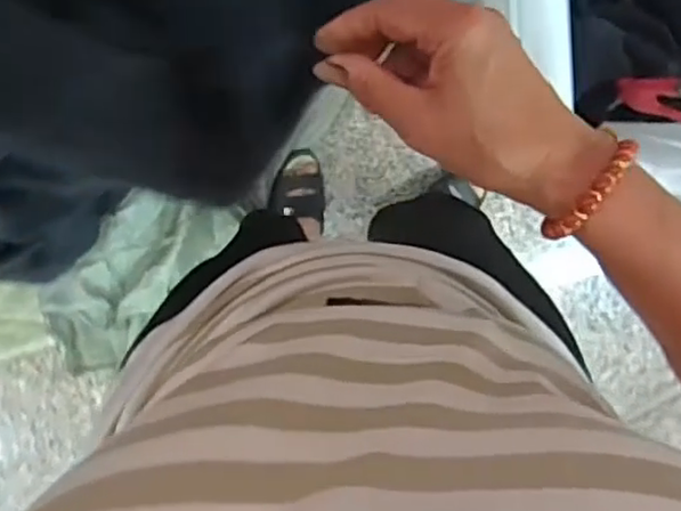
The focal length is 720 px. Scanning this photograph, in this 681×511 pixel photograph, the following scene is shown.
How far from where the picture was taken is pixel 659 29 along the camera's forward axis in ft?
3.299

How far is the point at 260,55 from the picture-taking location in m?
0.492

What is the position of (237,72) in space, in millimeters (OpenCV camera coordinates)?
(-72, -127, 484)

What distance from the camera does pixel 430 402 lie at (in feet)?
0.907

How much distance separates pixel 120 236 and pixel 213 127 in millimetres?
878

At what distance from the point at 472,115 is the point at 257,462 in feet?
0.547

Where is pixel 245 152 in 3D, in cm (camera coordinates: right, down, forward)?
(-6.9, -7.6, 51.4)

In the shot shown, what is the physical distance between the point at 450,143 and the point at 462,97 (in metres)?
0.021

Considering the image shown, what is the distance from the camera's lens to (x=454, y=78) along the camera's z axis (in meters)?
0.312

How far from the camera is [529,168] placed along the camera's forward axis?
314mm

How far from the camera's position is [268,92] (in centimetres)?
51.2

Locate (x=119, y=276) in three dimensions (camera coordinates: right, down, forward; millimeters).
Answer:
(-407, 34, 1317)

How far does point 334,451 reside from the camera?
251 mm

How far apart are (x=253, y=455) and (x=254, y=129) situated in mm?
314

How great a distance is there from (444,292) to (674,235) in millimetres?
137

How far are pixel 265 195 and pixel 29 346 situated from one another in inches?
20.66

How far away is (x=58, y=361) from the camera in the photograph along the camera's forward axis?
1.352m

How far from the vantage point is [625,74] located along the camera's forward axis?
98.2 centimetres
